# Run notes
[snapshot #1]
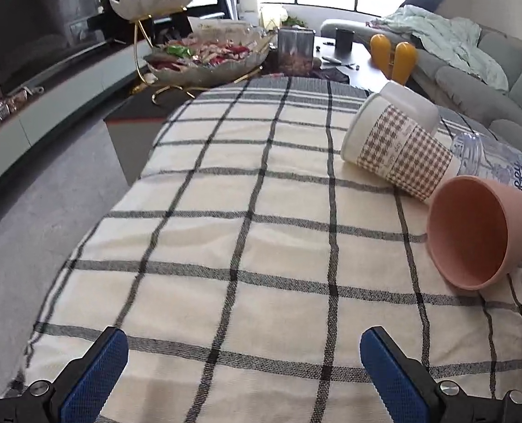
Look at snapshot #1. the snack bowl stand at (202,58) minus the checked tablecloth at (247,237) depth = 36 cm.
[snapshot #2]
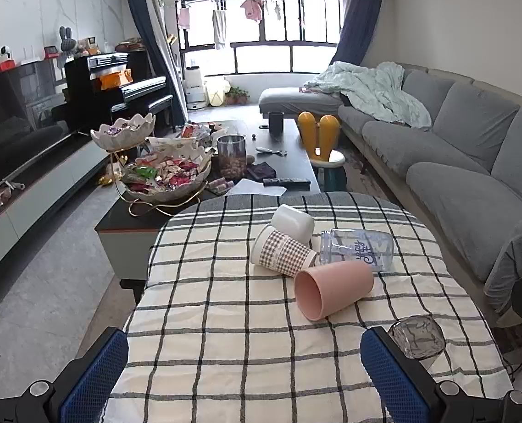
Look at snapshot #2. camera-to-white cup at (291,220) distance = 49 cm.
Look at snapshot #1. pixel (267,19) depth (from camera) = 364 cm.
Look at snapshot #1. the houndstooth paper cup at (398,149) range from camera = 20 cm.
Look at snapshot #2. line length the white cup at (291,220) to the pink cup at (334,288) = 17 cm.
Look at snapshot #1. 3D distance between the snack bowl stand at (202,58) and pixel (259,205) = 49 cm.
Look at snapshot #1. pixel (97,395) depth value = 7 cm.
